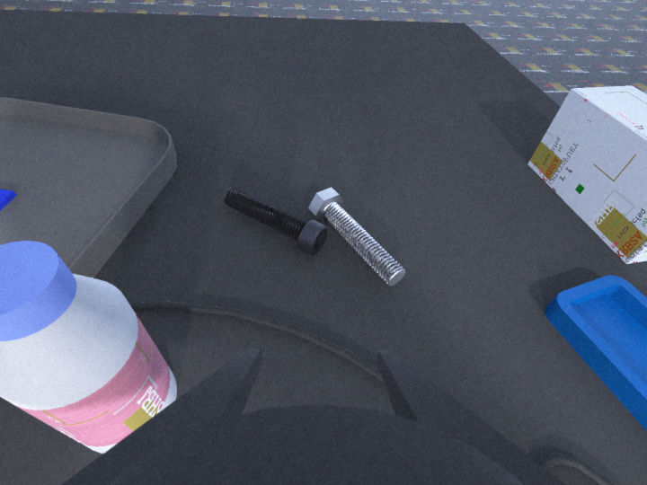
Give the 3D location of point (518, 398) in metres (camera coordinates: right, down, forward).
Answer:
(0.113, 0.090, 0.206)

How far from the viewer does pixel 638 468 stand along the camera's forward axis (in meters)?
0.186

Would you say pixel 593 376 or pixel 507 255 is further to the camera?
pixel 507 255

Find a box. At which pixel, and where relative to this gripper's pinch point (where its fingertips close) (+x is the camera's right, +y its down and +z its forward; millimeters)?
(601, 163), offset (229, -112, 142)

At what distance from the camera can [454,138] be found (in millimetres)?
396

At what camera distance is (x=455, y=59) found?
55.4cm

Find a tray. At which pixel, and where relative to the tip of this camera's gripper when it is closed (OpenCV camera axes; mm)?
(616,327), offset (198, 9, 90)

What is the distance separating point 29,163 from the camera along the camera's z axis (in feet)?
1.045

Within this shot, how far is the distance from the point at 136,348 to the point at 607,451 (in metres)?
0.242

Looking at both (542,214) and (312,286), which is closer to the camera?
(312,286)

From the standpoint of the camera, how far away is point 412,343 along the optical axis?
0.226 m

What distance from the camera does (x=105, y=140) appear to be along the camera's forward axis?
0.348 meters

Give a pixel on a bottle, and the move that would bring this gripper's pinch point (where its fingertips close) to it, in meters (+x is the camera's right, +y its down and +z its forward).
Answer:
[75, 350], offset (-0.082, -0.011, -0.029)

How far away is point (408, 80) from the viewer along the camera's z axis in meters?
0.492

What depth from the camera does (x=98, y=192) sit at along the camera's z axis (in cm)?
29.8

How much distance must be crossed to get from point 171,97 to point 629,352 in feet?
1.591

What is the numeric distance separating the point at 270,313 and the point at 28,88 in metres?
0.422

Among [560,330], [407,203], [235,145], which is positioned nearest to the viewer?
[560,330]

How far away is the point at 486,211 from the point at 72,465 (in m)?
0.331

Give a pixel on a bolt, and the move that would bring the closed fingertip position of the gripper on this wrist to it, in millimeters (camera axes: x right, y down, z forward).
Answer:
[355,234], offset (25, -54, 112)

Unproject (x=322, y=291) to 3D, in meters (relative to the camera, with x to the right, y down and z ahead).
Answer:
(-0.001, 0.034, 0.248)
